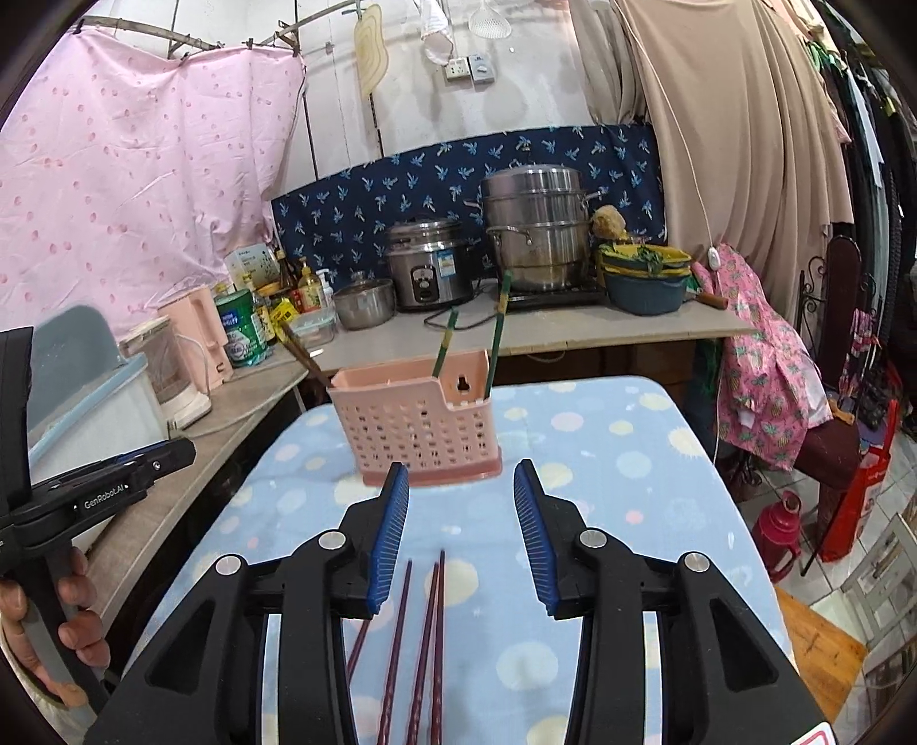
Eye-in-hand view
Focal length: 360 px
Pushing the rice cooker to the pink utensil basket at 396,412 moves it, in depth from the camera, closer
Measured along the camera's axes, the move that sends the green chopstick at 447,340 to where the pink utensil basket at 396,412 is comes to 2.3 inches left, 2.9 inches down and 1.6 inches forward.
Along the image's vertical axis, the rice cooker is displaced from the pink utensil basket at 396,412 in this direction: up.
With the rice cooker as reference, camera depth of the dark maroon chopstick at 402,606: closer.
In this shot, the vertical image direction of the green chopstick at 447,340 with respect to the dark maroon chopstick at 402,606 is up.
